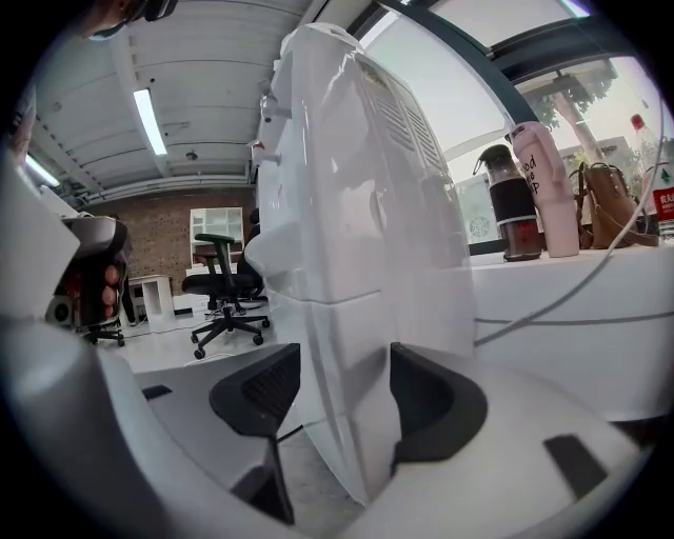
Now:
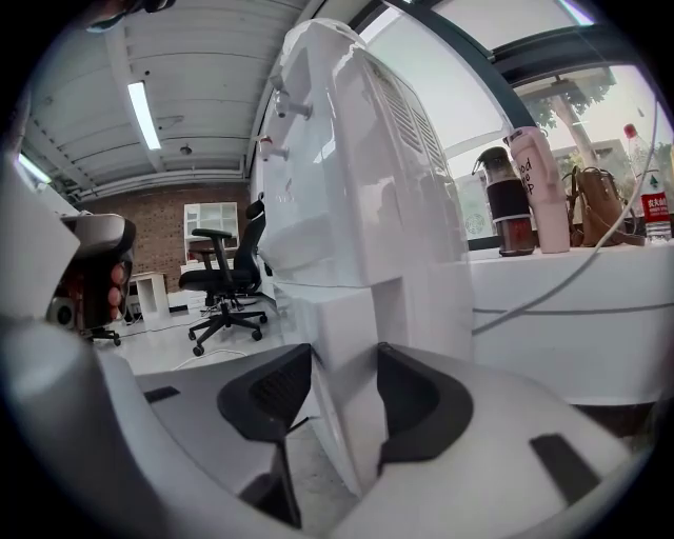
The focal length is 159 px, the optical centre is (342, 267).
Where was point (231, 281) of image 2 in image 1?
[233, 286]
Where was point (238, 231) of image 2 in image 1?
[243, 235]
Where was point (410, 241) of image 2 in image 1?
[387, 248]
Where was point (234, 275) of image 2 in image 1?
[236, 279]
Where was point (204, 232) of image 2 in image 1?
[207, 236]
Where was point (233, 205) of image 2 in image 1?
[238, 210]
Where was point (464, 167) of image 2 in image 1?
[466, 168]
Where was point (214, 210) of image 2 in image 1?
[219, 214]
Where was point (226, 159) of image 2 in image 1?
[232, 164]
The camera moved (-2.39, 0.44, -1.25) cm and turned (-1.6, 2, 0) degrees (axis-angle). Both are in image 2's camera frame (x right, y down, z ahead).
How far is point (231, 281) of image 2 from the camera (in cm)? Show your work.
In image 1: (233, 286)
Lens distortion: too large to triangulate
Estimated depth: about 87.5 cm
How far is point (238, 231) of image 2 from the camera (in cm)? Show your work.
In image 1: (243, 235)
Lens distortion: too large to triangulate
Estimated depth: about 276.6 cm
